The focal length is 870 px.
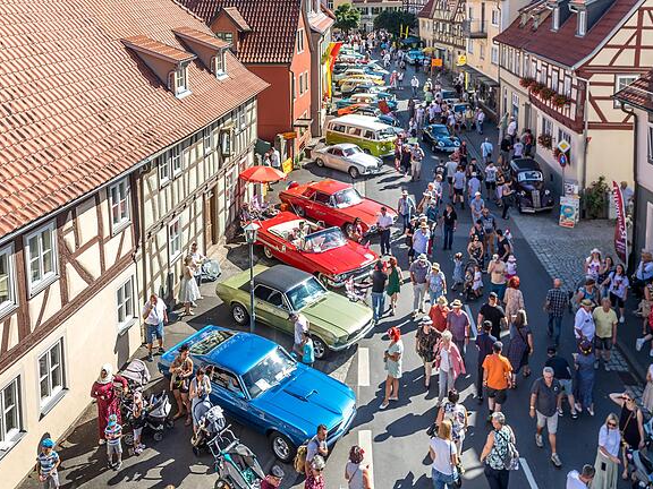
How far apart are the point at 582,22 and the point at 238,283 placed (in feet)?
63.3

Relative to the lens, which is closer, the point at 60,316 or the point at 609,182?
the point at 60,316

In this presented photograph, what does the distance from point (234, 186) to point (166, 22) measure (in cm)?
596

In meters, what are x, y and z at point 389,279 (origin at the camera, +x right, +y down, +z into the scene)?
(1.58, 0.87, 21.95)

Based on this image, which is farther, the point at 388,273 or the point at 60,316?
the point at 388,273

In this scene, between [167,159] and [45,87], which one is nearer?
[45,87]

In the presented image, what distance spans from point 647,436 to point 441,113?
37.8 metres

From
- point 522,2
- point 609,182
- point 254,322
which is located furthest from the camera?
point 522,2

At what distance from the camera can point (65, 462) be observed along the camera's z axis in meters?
15.6

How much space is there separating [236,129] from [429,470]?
59.5ft

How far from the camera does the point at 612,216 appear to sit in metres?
31.4

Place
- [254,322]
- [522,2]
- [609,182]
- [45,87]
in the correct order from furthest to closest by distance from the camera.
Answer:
[522,2] → [609,182] → [254,322] → [45,87]

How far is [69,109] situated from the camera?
17976 mm

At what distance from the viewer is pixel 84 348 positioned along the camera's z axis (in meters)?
17.2

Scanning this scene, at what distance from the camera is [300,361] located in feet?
64.1

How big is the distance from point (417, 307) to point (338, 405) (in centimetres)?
681

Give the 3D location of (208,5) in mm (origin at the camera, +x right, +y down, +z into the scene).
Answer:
(-5632, -11403, 41639)

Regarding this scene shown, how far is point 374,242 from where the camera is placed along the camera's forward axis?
28747 millimetres

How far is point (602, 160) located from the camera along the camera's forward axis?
104 feet

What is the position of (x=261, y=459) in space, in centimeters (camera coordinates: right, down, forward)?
(-118, 389, 1584)

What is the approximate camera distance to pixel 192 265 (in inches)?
921

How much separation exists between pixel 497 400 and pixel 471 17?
1878 inches

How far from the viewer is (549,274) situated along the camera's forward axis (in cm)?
2554
